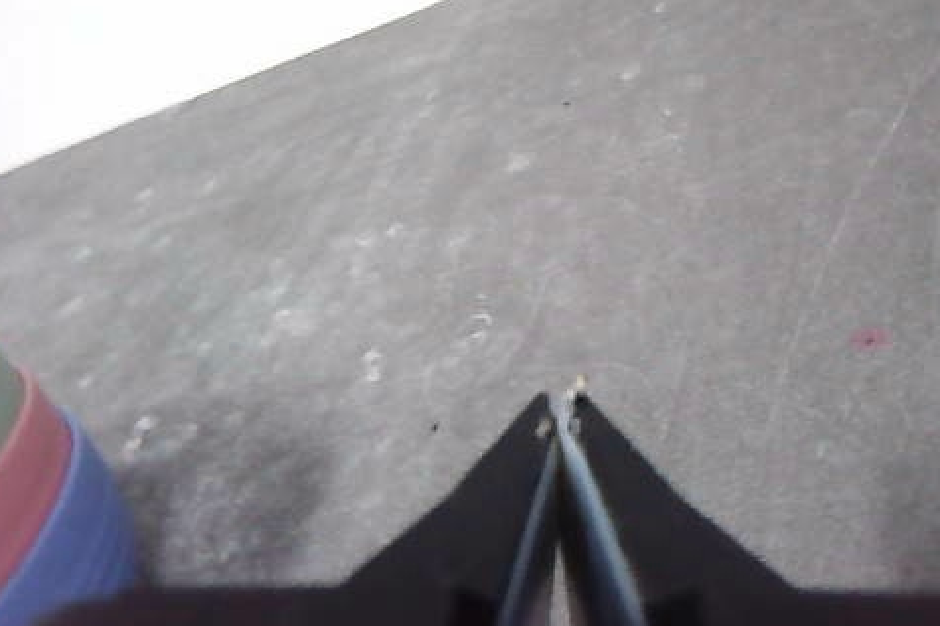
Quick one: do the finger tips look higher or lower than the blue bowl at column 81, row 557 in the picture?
Higher
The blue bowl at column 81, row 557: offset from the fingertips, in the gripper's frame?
Left by 14.0 centimeters, down by 10.8 centimeters, forward by 9.6 centimeters
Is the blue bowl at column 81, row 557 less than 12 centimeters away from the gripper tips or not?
No
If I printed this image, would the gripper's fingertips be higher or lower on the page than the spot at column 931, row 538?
Higher
